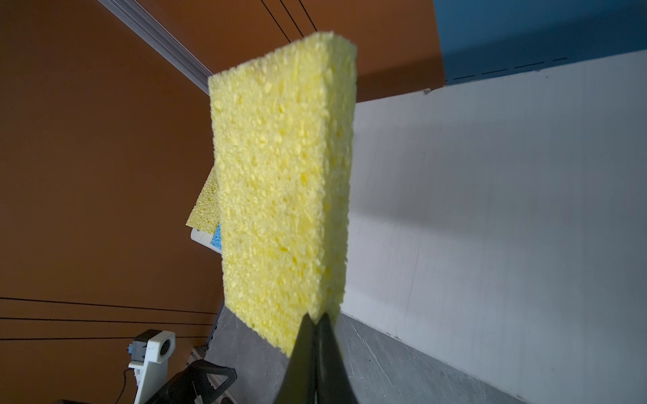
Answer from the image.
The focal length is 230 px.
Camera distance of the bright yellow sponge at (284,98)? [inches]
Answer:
That's 3.1 in.
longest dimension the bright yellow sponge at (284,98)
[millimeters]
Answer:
Looks like 113 mm.
